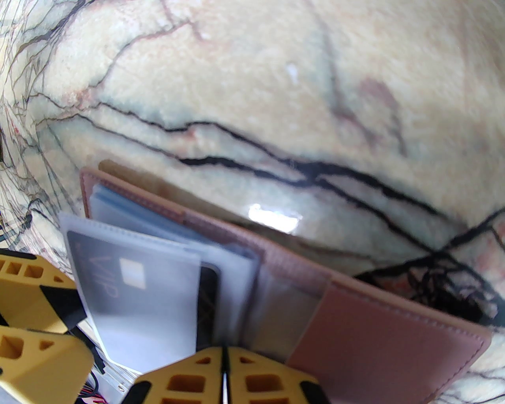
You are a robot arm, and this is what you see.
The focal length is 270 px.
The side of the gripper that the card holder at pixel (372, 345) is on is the right.
